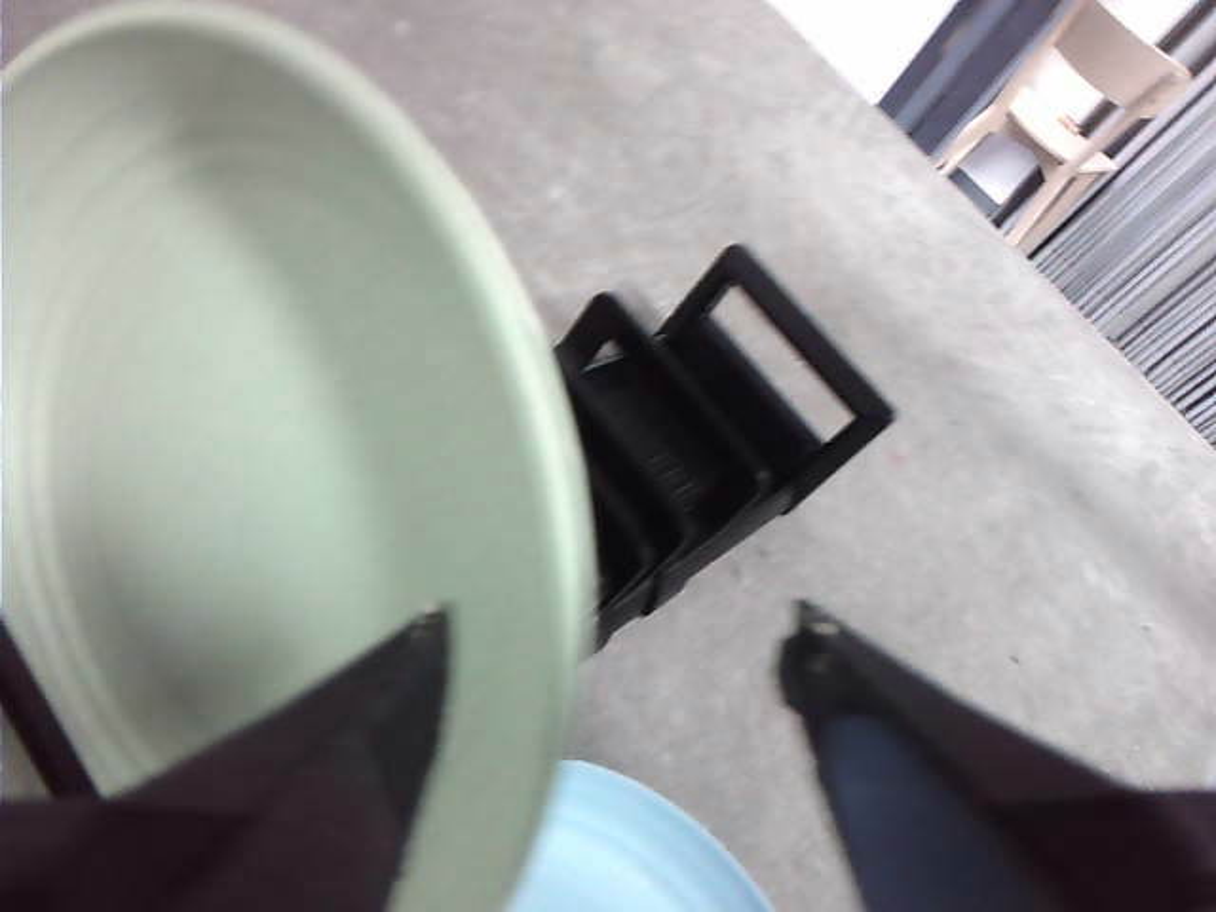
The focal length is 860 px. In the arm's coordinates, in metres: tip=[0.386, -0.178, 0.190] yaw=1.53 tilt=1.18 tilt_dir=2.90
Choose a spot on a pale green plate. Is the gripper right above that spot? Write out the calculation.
Pale green plate: pixel (289, 428)
Going straight down, the gripper lands: below the image
Gap right in the image ≈ -0.059 m
Gap up in the image ≈ 0.065 m
Image right, in the arm's axes = (cos(yaw), sin(yaw)) = (cos(1.53), sin(1.53)) = (0.041, 0.999)
Image up, in the arm's axes = (-sin(yaw), cos(yaw)) = (-0.999, 0.041)
Move = gap right × image right + gap up × image up = -0.059 × (0.041, 0.999) + 0.065 × (-0.999, 0.041) = (-0.067, -0.056) m
Target = tip + move = (0.386, -0.178) + (-0.067, -0.056) = (0.319, -0.234) m
Distance to move = √((-0.067)² + (-0.056)²) = 0.087 m
Lined up (within 0.02 m)? 0.087 ≥ 0.02, so no
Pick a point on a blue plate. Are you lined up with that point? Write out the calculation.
Blue plate: pixel (614, 850)
Going straight down, the gripper lands: below the image
Gap right in the image ≈ 0.079 m
Gap up in the image ≈ 0.036 m
Image right, in the arm's axes = (cos(yaw), sin(yaw)) = (cos(1.53), sin(1.53)) = (0.041, 0.999)
Image up, in the arm's axes = (-sin(yaw), cos(yaw)) = (-0.999, 0.041)
Move = gap right × image right + gap up × image up = 0.079 × (0.041, 0.999) + 0.036 × (-0.999, 0.041) = (-0.033, 0.080) m
Target = tip + move = (0.386, -0.178) + (-0.033, 0.080) = (0.353, -0.098) m
Distance to move = √((-0.033)² + 0.080²) = 0.087 m
Lined up (within 0.02 m)? 0.087 ≥ 0.02, so no
